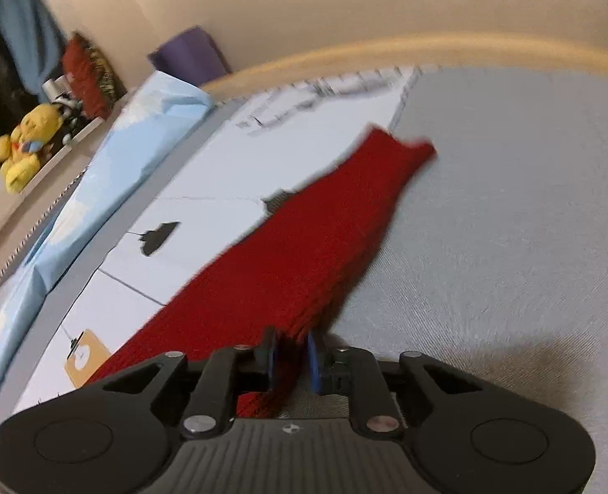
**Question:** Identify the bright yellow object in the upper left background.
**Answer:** It looks like a yellow plush toy.

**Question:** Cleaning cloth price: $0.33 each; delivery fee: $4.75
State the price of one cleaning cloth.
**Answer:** One cleaning cloth costs $0.33.

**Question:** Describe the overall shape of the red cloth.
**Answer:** A long, narrow strip

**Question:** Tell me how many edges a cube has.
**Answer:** Twelve edges

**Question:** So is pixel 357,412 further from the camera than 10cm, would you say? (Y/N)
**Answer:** N

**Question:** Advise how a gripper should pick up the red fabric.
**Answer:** Pinch a raised fold gently

